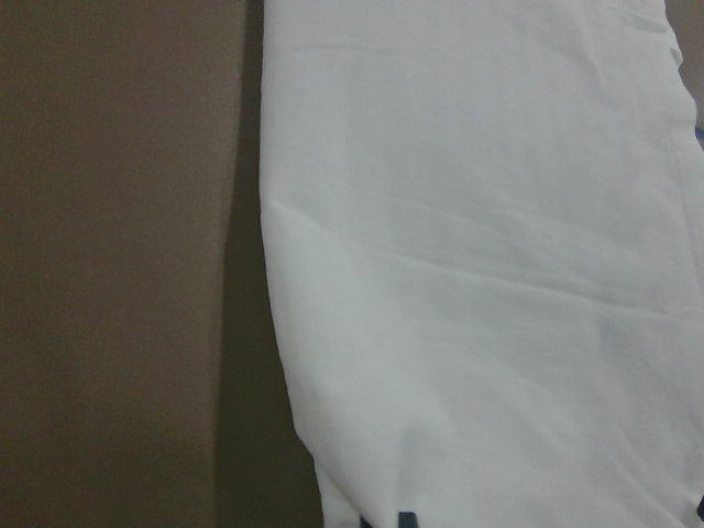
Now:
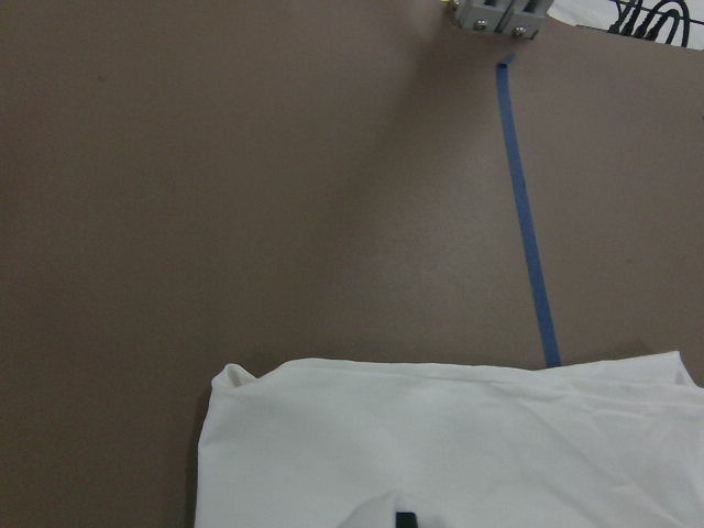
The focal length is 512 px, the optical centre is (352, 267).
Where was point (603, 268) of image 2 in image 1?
out of view
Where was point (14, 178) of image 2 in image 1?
out of view
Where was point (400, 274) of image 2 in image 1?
out of view
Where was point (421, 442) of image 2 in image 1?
out of view
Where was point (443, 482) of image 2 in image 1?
out of view
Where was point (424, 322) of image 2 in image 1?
out of view
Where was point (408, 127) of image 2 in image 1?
out of view
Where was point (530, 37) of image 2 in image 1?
out of view
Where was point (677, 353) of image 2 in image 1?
out of view
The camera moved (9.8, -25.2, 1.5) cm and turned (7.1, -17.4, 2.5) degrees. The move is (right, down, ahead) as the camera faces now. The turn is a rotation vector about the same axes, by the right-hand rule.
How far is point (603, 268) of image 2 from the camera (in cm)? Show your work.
Same point in image 1: out of view, so can't triangulate
Estimated depth: about 34.2 cm
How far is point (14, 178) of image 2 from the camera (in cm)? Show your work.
Same point in image 1: out of view, so can't triangulate
Estimated depth: about 28.3 cm
